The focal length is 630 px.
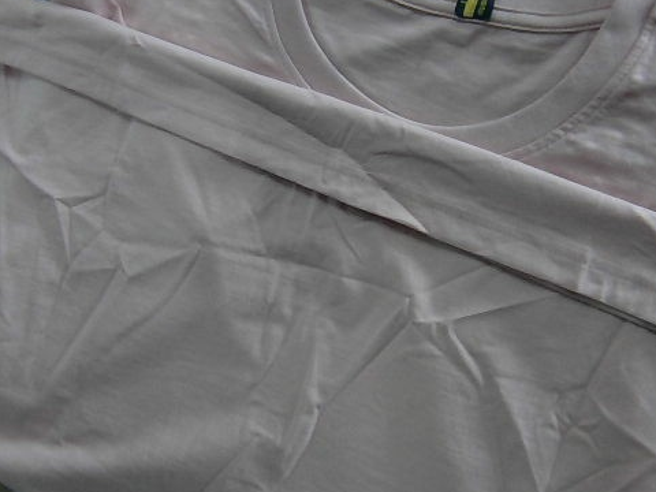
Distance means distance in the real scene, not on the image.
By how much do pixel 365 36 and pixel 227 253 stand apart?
0.425 ft

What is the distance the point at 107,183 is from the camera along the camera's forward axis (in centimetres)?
35.9

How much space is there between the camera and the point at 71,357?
36.1 centimetres

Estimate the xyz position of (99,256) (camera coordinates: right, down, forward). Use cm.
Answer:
(-12.8, 0.6, 36.0)

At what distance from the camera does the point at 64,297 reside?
36.5 centimetres

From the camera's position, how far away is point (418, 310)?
302mm

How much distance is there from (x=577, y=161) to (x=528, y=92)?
40mm

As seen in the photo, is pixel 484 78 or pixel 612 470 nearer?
pixel 612 470

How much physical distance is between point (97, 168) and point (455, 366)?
0.735 feet

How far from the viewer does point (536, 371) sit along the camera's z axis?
285 millimetres

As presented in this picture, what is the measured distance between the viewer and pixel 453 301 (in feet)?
0.980

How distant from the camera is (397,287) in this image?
1.008 ft

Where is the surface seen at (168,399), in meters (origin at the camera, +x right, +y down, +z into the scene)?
(-0.085, 0.082, 0.338)

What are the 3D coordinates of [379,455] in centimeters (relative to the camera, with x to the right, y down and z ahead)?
(2.5, 10.2, 30.3)

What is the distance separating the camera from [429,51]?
30.8 cm

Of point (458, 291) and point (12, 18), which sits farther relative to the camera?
point (12, 18)

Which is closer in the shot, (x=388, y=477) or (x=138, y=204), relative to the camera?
(x=388, y=477)

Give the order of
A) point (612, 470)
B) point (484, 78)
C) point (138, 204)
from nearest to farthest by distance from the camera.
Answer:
point (612, 470) < point (484, 78) < point (138, 204)

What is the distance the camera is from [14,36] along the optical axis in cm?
37.8

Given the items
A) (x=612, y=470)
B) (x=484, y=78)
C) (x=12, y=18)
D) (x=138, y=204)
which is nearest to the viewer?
(x=612, y=470)

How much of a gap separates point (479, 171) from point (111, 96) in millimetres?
206

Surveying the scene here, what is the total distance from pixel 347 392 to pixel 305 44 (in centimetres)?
17.7

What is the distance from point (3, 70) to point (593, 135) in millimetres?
330
